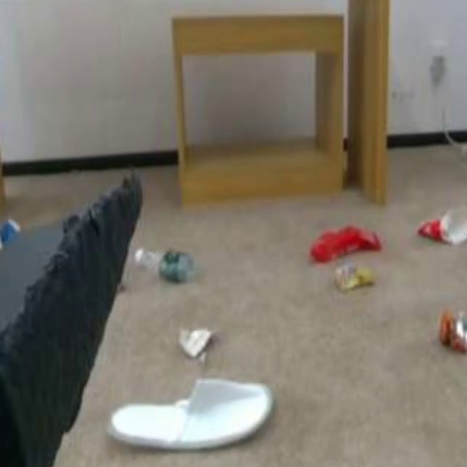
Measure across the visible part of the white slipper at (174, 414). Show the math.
Real size ≈ 26.1 cm
Endpoints: (113, 414), (268, 414)
Size in pixels = 268 - 113 = 155 px
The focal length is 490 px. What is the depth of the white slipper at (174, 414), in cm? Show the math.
Distance from the camera = focal length · real size / size in pixels = 490 · 26.1 / 155 = 82.5 cm
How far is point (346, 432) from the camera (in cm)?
80.9
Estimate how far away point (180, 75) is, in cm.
161.7
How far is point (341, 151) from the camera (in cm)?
181.8
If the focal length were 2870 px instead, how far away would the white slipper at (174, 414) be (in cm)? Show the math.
Distance from the camera = focal length · real size / size in pixels = 2870 · 26.1 / 155 = 483.3 cm
